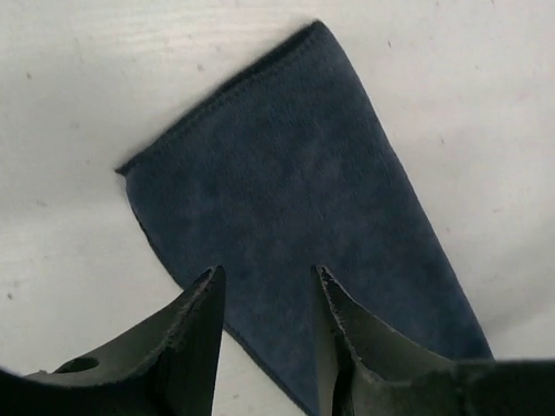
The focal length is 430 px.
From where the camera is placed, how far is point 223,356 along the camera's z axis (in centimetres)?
26.6

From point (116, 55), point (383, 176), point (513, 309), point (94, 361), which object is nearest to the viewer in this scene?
point (94, 361)

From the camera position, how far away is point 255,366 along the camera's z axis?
27.7cm

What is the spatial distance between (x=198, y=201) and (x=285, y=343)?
0.356 feet

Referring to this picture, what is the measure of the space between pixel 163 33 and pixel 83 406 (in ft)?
0.629

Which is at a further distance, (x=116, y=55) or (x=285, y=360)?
(x=285, y=360)

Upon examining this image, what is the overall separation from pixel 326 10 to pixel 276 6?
0.093ft

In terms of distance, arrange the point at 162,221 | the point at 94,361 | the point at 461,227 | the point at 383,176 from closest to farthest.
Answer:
the point at 94,361 < the point at 162,221 < the point at 383,176 < the point at 461,227

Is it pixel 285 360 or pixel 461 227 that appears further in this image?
pixel 461 227

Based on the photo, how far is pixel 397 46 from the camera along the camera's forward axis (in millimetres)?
249

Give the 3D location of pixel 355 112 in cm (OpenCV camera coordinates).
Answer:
(4.4, -5.4, 24.0)

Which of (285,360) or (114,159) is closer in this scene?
(114,159)

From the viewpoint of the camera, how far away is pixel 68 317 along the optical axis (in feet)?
0.741

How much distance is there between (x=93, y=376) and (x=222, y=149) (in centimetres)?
17.1

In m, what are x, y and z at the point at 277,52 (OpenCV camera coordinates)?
(0.000, -0.081, 0.223)

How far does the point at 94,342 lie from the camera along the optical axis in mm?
235

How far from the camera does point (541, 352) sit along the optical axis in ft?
1.274

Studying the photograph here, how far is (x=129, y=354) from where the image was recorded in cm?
7.9

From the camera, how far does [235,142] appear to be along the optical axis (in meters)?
0.226

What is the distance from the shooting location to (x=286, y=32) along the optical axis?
0.224m

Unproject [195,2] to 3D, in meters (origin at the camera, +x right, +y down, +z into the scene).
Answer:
(-0.039, -0.098, 0.205)

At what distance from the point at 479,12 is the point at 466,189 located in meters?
0.116

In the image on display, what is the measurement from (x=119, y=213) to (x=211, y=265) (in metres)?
0.055
